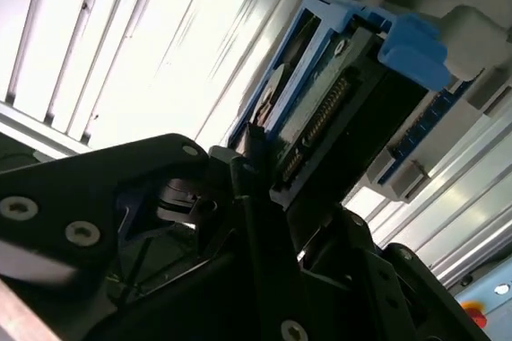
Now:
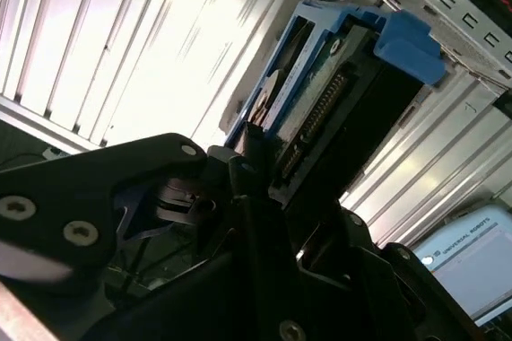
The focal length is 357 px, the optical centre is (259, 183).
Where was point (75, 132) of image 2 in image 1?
[49, 124]
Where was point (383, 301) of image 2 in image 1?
on the gripper
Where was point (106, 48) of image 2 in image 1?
[85, 6]
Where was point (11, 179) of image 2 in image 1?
on the gripper
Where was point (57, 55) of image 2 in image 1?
[19, 16]
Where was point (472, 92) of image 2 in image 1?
out of view
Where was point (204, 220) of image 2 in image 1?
on the gripper
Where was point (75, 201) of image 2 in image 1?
on the gripper
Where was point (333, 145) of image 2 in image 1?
moved
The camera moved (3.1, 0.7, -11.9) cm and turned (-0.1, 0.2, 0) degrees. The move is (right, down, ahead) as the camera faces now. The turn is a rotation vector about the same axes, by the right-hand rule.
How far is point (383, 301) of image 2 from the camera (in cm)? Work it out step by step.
In image 1: it moves with the camera, so can't triangulate
Depth ≈ 8.4 cm
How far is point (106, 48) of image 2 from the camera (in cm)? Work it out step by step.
In image 1: (85, 6)
Lens distortion: small
Without the rotation = (85, 6) rotated by (0.1, -0.2, 0) degrees = (83, 5)
Disparity in y = 5 − 48 = -43 px
Pixels from centre = 5 − 183 = -178 px
Depth = (focal length × move down − pixels from centre × move ahead) ÷ disparity = (357 × 0.7 − (-178) × (-11.9)) ÷ (-43) = (249.9 − 2118.2) ÷ (-43) = -1868.3 ÷ (-43) = 43.4 cm
